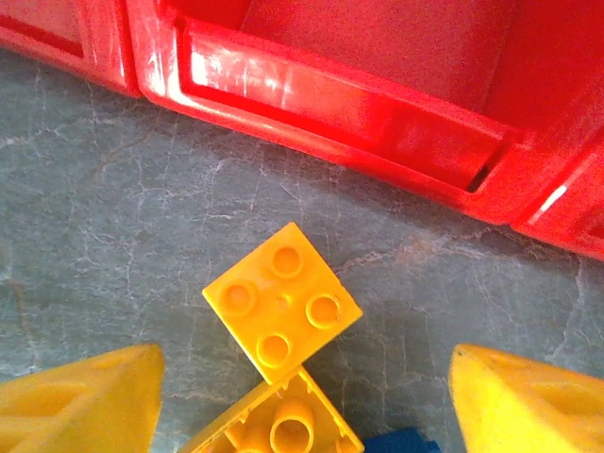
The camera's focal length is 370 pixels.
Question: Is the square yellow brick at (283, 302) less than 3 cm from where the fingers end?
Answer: Yes

